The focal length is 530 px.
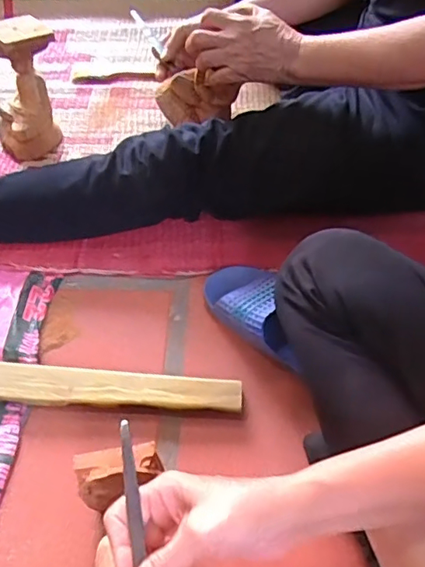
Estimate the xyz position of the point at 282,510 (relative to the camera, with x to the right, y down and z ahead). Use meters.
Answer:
(0.044, 0.144, 0.344)

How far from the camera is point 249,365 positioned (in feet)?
1.87

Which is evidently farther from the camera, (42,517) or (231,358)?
(231,358)

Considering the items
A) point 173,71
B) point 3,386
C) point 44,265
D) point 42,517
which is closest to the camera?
point 42,517

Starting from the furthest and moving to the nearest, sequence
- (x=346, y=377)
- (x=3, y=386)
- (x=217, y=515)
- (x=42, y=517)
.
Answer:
(x=3, y=386) > (x=42, y=517) > (x=346, y=377) > (x=217, y=515)

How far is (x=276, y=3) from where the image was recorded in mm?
861

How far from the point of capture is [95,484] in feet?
1.43

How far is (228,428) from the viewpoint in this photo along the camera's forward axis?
534 mm

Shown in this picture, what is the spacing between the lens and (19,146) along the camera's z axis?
0.76 metres

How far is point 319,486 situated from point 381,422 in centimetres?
9.1

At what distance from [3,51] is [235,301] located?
452 millimetres

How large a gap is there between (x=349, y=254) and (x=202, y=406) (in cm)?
20.6

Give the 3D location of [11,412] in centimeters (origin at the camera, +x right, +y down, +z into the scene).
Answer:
(-20.5, 13.1, 54.0)

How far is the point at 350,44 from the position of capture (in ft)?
1.89

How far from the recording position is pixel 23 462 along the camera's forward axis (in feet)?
1.68

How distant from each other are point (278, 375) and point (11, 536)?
29.3cm

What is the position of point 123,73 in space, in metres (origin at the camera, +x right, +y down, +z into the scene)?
(-0.157, -0.371, 0.922)

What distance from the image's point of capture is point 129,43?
0.99 m

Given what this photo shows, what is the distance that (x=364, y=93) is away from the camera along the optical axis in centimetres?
63.3

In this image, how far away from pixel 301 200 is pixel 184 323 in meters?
0.21

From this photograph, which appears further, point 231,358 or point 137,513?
point 231,358

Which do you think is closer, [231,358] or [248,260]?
[231,358]

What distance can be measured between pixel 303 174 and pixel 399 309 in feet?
0.88
